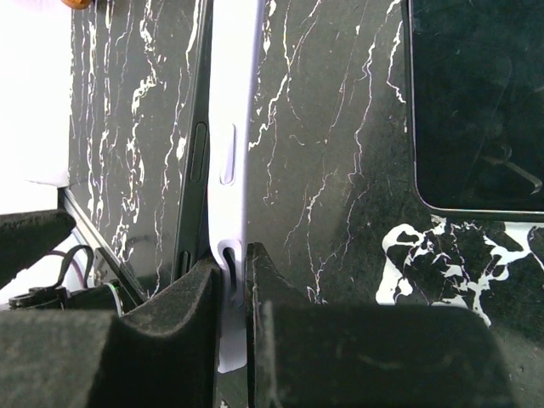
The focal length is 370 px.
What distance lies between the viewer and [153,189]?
1.230 ft

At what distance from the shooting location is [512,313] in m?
0.15

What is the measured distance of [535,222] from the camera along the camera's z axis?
0.14 meters

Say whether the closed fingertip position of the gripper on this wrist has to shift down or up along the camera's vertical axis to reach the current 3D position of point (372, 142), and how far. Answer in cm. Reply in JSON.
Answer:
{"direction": "up", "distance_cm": 5.0}

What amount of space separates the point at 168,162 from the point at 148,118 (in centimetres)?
5.9

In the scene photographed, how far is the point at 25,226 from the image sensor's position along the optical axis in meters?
0.15

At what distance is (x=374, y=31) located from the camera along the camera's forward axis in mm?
183

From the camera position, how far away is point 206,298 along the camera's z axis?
0.10 meters

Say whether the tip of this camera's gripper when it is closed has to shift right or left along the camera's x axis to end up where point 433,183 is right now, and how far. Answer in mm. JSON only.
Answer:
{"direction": "right", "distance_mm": 83}

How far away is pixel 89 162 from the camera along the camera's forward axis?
522 millimetres

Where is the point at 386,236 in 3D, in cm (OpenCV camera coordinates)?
(5.8, 1.7, 18.9)

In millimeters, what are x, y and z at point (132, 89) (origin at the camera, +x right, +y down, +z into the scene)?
(-151, -124, 392)

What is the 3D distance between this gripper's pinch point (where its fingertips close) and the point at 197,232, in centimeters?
17.9

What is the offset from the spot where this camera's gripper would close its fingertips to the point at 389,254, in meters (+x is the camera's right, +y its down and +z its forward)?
(0.074, 0.006, 0.040)

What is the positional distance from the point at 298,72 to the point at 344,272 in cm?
12.0

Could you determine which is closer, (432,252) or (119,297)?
(432,252)

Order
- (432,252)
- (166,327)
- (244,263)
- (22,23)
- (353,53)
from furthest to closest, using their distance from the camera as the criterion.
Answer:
1. (22,23)
2. (353,53)
3. (432,252)
4. (244,263)
5. (166,327)

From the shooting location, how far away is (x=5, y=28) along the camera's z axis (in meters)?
0.49

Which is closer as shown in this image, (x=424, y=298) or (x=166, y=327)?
(x=166, y=327)

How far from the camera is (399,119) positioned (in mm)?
179

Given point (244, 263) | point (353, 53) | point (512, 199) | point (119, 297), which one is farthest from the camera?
point (119, 297)

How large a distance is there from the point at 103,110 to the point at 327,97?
14.10 inches

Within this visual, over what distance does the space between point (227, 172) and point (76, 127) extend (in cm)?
54.4

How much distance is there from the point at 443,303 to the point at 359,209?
6.0cm

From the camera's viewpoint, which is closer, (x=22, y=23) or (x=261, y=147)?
(x=261, y=147)

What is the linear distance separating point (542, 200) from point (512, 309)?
4.8cm

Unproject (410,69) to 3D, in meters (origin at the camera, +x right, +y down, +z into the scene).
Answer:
(0.062, -0.060, 0.168)
